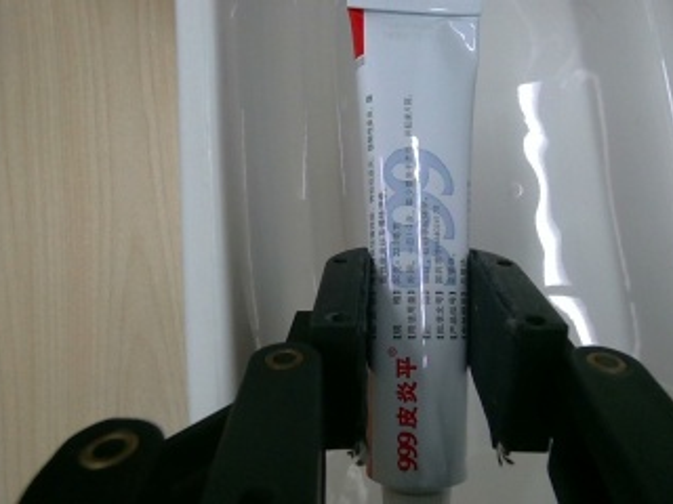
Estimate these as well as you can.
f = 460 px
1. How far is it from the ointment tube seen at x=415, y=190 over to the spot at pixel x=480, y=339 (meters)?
Approximately 0.031 meters.
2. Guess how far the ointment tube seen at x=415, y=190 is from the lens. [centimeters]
About 8.7 centimeters from the camera.
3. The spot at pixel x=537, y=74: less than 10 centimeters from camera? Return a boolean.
false
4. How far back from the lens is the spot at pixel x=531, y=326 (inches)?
It's about 2.7 inches away.
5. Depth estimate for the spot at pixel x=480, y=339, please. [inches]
About 3.2 inches from the camera.
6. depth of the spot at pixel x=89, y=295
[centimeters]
Close to 21.5 centimeters.
